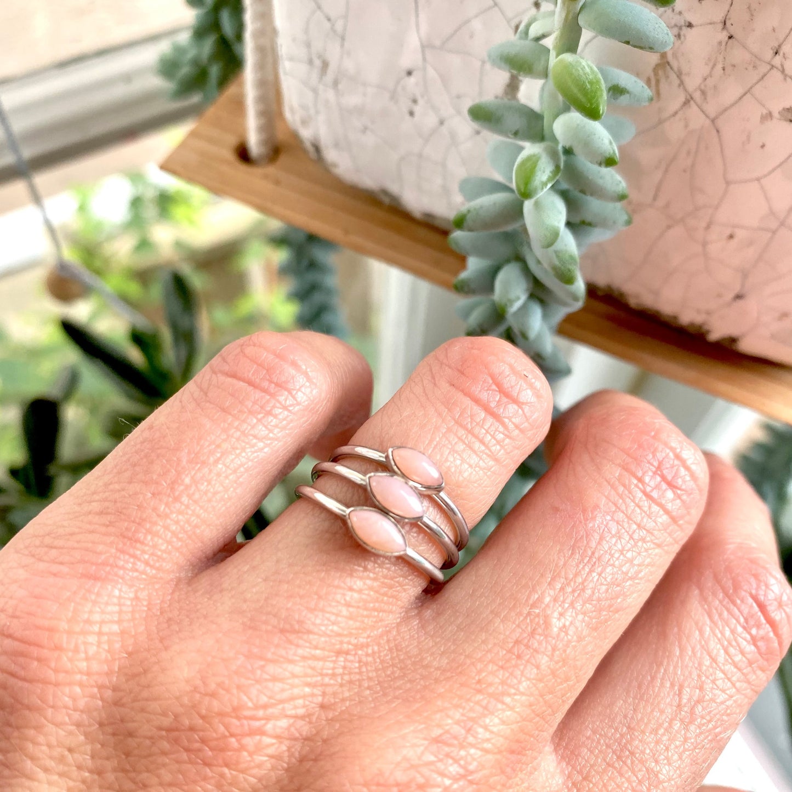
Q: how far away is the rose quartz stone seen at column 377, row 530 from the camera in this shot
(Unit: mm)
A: Roughly 122 mm.
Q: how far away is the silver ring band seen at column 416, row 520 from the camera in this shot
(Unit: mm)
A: Roughly 123 mm.
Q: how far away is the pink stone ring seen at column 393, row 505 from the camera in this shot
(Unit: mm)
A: Roughly 121 mm.
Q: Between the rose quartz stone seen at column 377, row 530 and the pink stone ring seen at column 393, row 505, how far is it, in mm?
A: About 4 mm apart.
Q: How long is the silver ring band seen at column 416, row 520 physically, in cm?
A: Around 1.9 cm, longest side.
